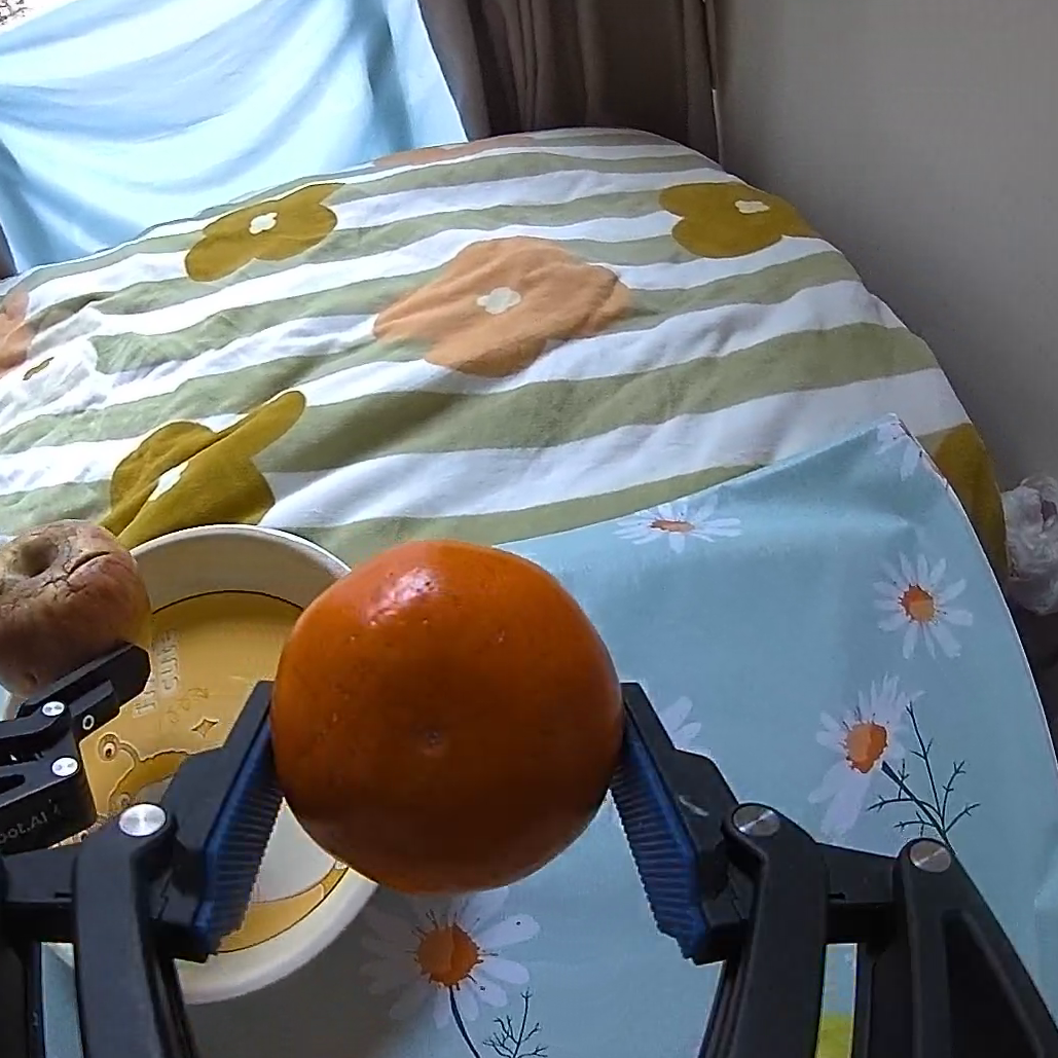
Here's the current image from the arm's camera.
Operator: Which direction, right or left, is a sideways-moving arm going if it passes over the apple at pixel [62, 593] before the orange at pixel [444, 708]?
Robot: right
Operator: Drawing a vertical divider line midway between the orange at pixel [444, 708] and the apple, which side of it is the orange at pixel [444, 708] on, left or right?
Robot: right
Operator: Suppose the planner mirrors the frame horizontally. Which side, left or right, holds the cream plate at pixel [307, 895]?
Robot: right
Operator: To bring the camera into contact with one of the orange at pixel [444, 708] or the apple, which needs less travel?
Robot: the orange
